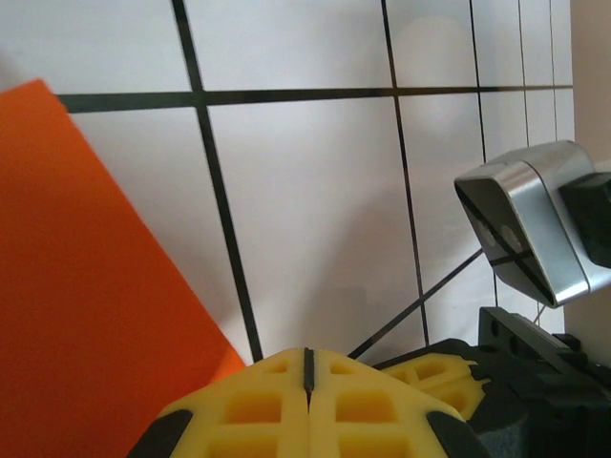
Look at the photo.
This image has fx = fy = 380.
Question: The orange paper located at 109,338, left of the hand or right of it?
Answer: left

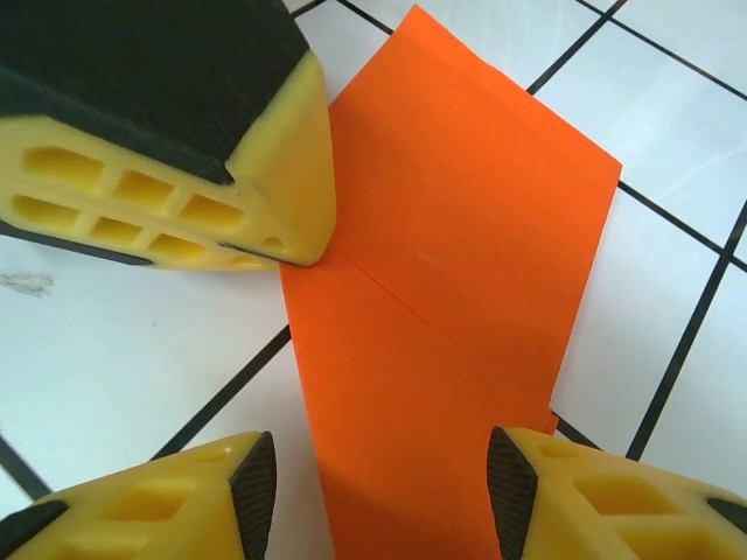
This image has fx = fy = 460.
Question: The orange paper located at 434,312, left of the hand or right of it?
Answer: right

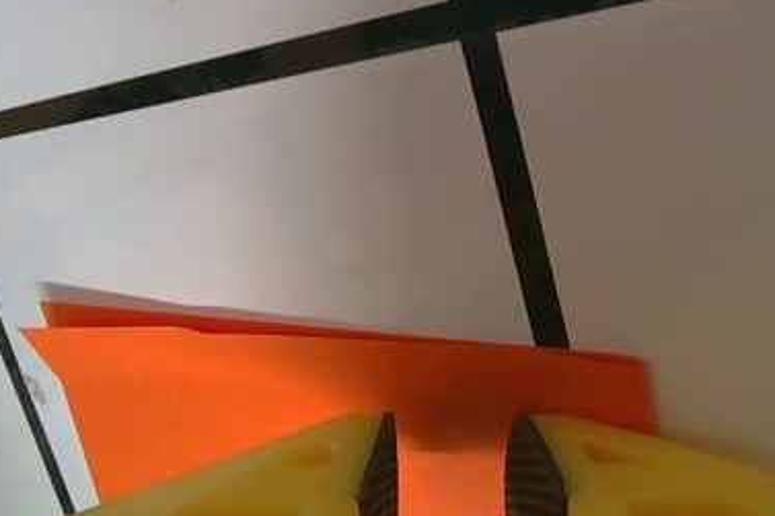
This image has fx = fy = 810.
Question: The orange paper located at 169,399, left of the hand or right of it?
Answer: left

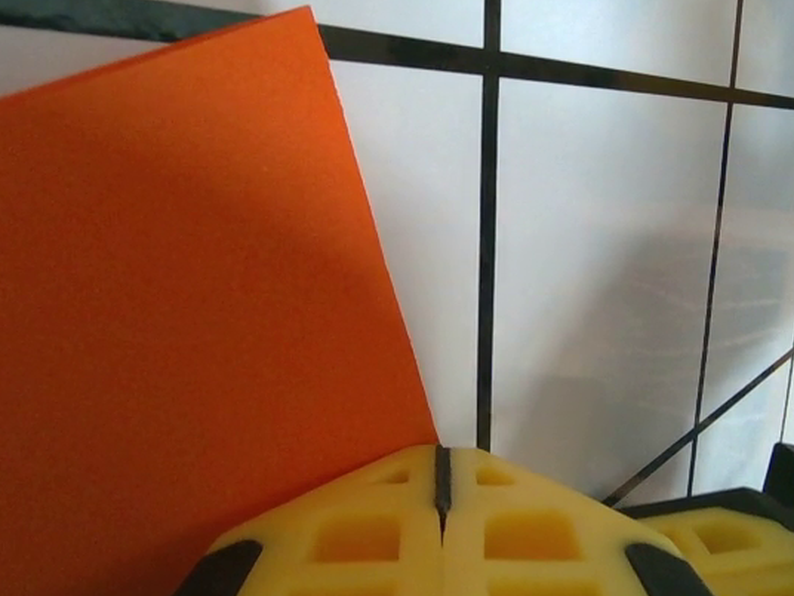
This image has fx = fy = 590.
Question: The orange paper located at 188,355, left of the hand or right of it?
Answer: left

